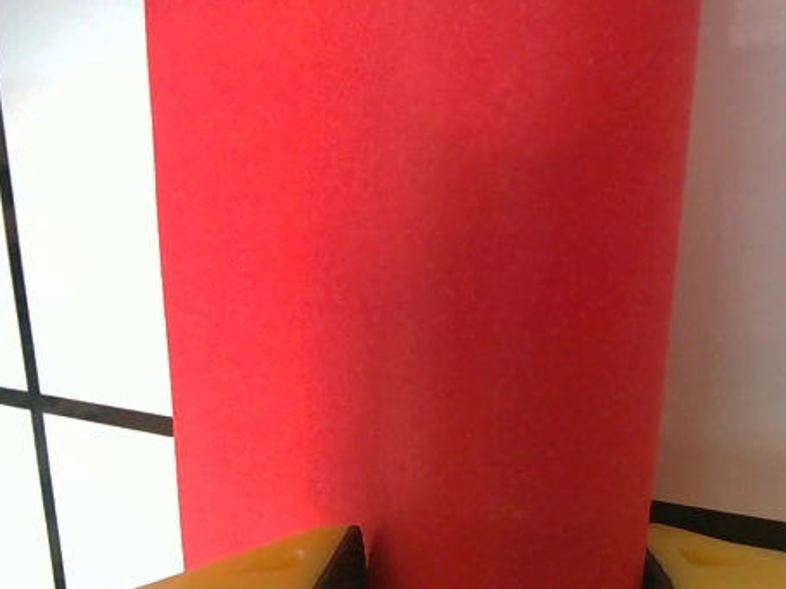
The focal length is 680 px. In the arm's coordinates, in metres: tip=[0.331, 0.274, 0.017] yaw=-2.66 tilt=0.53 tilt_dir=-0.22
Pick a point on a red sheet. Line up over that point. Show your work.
Red sheet: at (420, 87)
Going straight down, the gripper lands at: (491, 557)
Error right in the picture ≈ -0.001 m
Error up in the picture ≈ 0.060 m
Picture right, in the arm's axes = (cos(yaw), sin(yaw)) = (cos(-2.66), sin(-2.66)) = (-0.886, -0.463)
Picture up, in the arm's axes = (-sin(yaw), cos(yaw)) = (0.463, -0.886)
Move = error right × picture right + error up × picture up = -0.001 × (-0.886, -0.463) + 0.060 × (0.463, -0.886) = (0.029, -0.053) m
Target = tip + move = (0.331, 0.274) + (0.029, -0.053) = (0.360, 0.221) m
Distance to move = √(0.029² + (-0.053)²) = 0.060 m
Already lined up (within 0.02 m)? 0.060 ≥ 0.02, so no
